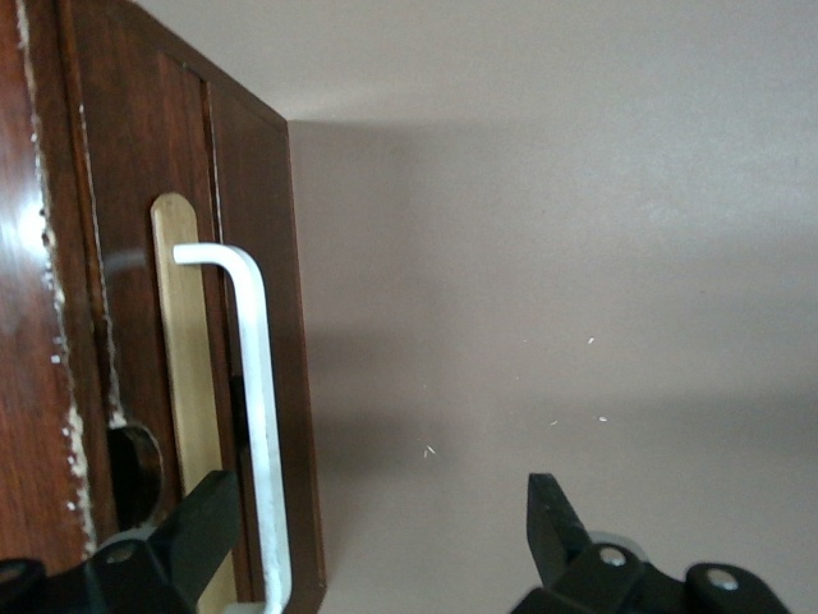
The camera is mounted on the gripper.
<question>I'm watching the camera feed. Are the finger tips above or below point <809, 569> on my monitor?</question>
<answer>In the photo, the finger tips are above point <809, 569>.</answer>
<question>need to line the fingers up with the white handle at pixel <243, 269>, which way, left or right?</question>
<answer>To bring the tool in line with the white handle at pixel <243, 269>, nudge it left.</answer>
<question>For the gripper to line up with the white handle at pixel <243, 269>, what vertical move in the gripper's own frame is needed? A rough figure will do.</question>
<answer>Relative to where the jaws point in the wrist view, the white handle at pixel <243, 269> is 8cm up.</answer>
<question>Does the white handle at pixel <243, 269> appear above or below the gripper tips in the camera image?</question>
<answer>In the camera image, the white handle at pixel <243, 269> is above the gripper tips.</answer>
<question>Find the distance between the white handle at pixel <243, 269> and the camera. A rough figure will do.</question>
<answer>In this image, the depth of the white handle at pixel <243, 269> is roughly 19cm.</answer>
